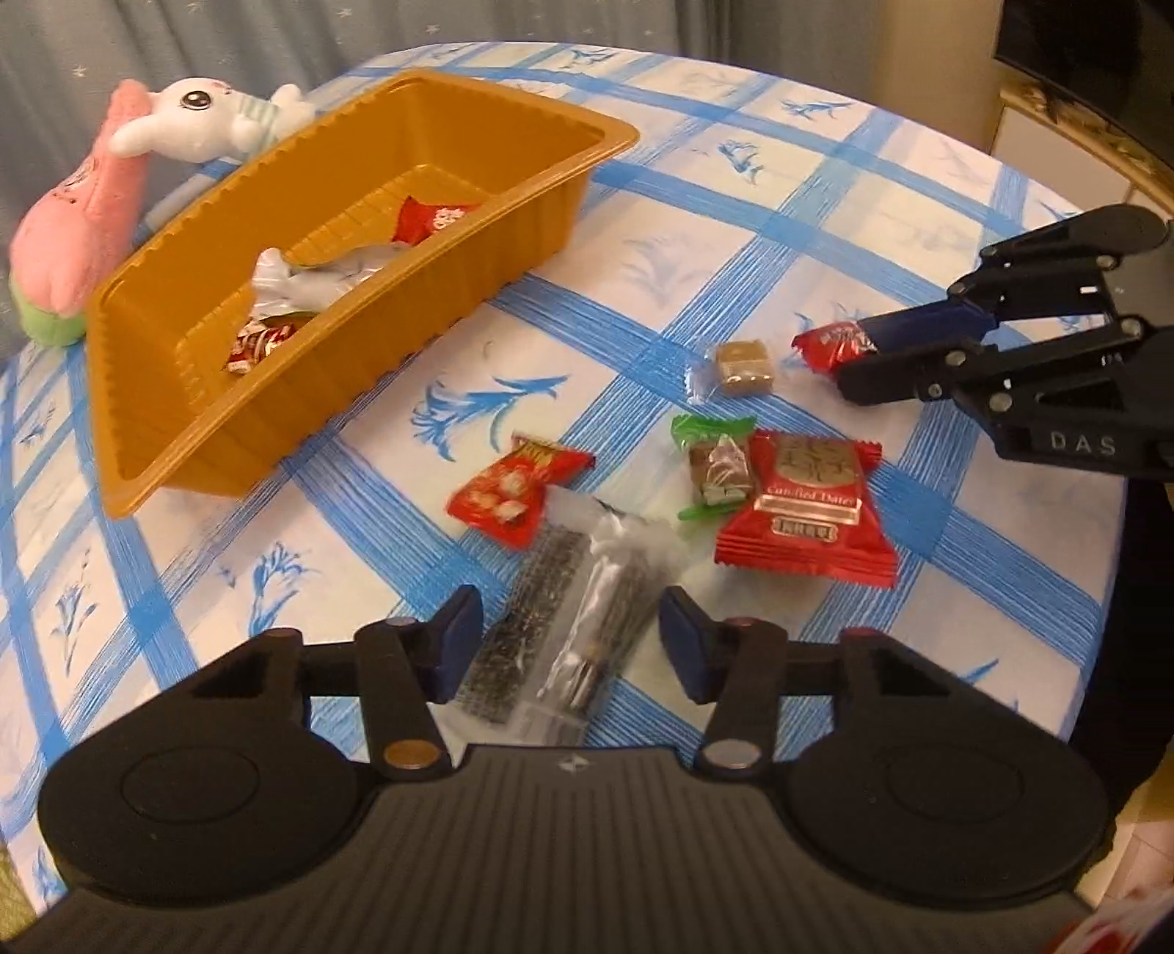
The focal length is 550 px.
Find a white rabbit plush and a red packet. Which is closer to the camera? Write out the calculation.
White rabbit plush: pixel (197, 120), depth ≈ 30.4 cm
Red packet: pixel (503, 501), depth ≈ 18.1 cm
Compare the depths: 18.1 < 30.4
Closer to the camera: red packet
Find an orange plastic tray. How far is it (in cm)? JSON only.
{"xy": [434, 137], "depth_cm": 31.2}
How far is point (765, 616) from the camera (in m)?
0.162
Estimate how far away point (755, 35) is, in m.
0.966
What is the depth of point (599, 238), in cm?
26.8
